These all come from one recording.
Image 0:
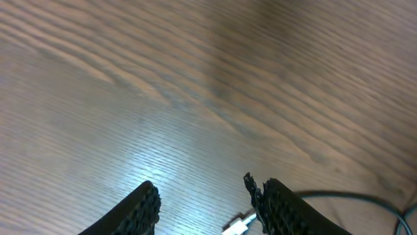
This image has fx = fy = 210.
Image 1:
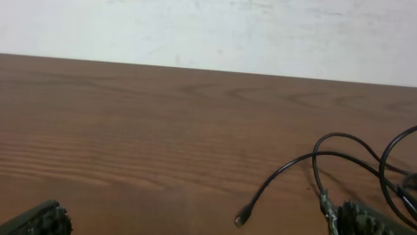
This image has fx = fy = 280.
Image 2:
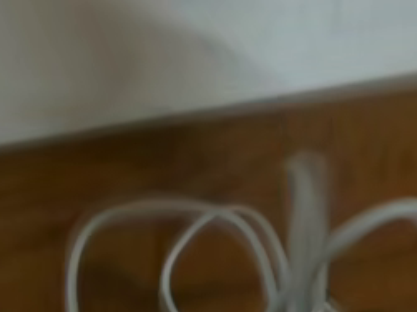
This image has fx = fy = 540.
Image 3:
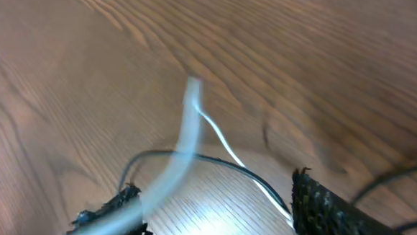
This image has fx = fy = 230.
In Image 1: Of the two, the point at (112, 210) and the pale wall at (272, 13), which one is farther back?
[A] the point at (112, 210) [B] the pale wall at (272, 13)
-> B
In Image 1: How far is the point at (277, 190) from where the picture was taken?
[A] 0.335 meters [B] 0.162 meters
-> A
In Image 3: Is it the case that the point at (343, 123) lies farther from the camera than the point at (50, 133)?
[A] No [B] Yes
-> A
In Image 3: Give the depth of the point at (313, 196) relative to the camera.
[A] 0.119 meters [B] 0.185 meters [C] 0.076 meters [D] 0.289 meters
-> C
